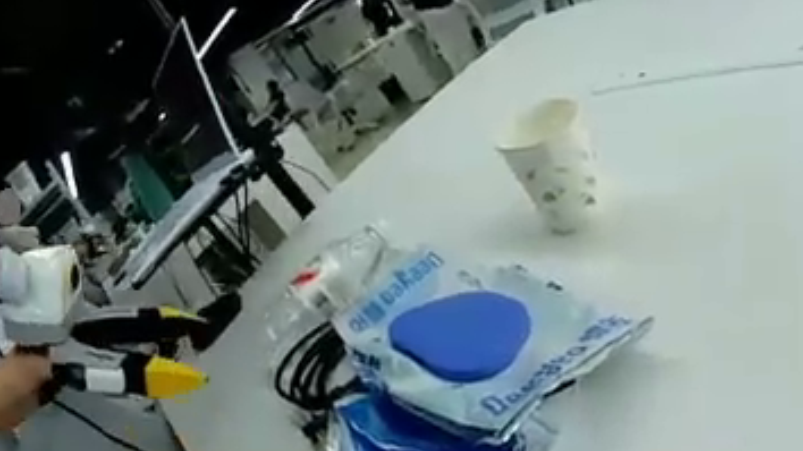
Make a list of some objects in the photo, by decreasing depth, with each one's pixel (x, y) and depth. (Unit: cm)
1. computer monitor: [182, 91], 68.3 cm
2. black coiled cable: [305, 375], 37.3 cm
3. white paper cup: [547, 148], 29.9 cm
4. blue oval object: [472, 336], 26.8 cm
5. white blue plastic package: [475, 350], 25.4 cm

